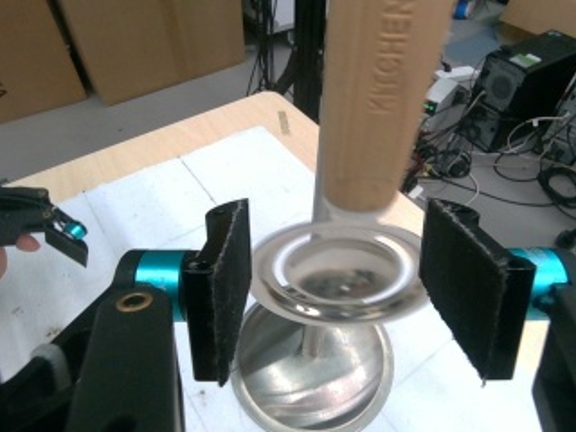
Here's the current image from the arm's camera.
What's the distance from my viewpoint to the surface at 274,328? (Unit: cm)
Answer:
36.8 cm
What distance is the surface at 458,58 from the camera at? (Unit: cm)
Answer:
201.2 cm
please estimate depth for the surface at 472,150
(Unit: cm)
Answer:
153.5 cm
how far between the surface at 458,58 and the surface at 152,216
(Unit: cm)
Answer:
204.0 cm
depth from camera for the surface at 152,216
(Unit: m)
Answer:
0.467 m
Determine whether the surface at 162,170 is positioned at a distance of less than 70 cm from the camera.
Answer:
yes
